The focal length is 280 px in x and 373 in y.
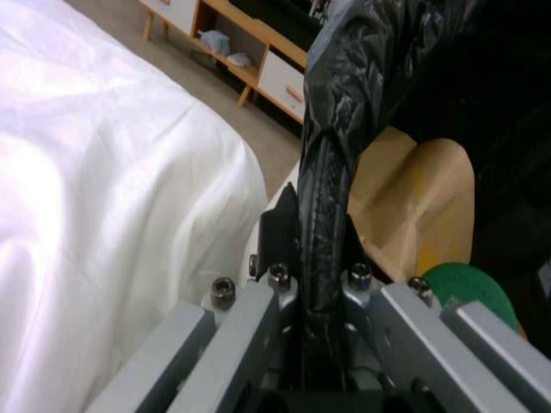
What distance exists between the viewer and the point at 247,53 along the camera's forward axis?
1954 millimetres

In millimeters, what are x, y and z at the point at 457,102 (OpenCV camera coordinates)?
(115, -49, 174)

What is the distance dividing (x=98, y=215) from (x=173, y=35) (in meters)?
2.361

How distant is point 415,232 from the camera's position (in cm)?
14.1

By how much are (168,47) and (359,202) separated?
2194mm

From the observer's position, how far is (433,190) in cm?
14.7

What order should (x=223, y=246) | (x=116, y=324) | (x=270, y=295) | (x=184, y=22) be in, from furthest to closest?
(x=184, y=22)
(x=223, y=246)
(x=116, y=324)
(x=270, y=295)

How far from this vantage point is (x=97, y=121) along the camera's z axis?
8.24 inches

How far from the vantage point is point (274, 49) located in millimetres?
1743

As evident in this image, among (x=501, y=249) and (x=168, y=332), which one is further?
(x=501, y=249)

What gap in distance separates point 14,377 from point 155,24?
2.473 metres

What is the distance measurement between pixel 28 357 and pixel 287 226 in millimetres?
129

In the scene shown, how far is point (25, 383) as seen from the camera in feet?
0.408

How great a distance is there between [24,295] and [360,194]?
0.175 m

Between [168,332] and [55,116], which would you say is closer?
[168,332]

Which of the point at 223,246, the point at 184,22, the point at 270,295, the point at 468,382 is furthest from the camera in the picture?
the point at 184,22

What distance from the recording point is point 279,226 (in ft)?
0.333

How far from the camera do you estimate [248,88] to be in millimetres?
1877

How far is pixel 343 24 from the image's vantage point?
8.2cm

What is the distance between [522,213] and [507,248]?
0.068 ft

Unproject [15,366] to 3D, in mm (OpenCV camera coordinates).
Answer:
(-115, 53, 123)

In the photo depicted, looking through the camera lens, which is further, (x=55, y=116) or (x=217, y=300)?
(x=55, y=116)

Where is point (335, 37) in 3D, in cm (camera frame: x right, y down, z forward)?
(1.8, -3.7, 8.2)
